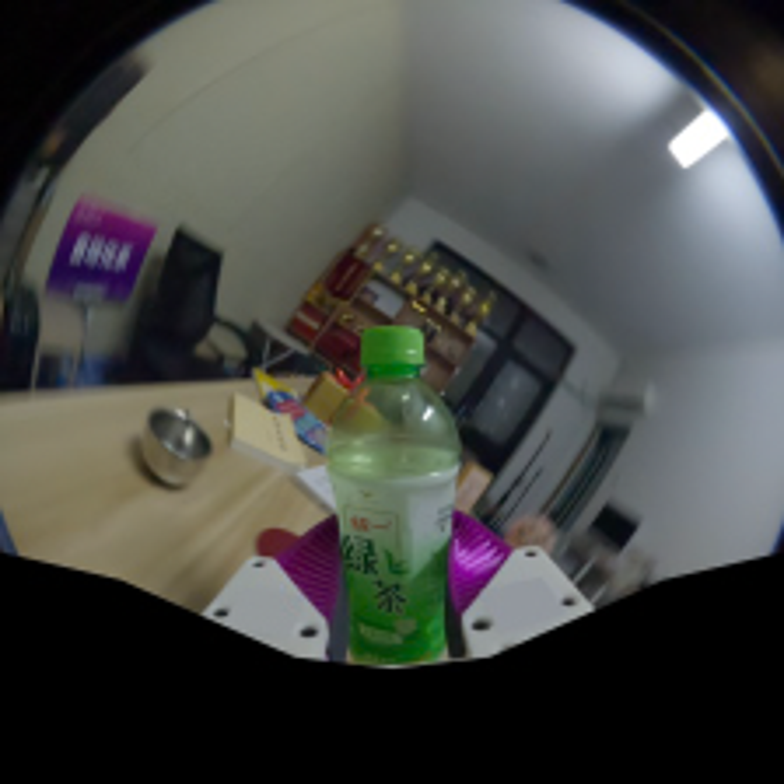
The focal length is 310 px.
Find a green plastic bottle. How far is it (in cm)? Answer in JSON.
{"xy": [390, 491], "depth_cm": 9.2}
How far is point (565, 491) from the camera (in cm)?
332.1
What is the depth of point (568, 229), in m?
2.203
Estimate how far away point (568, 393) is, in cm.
350.3
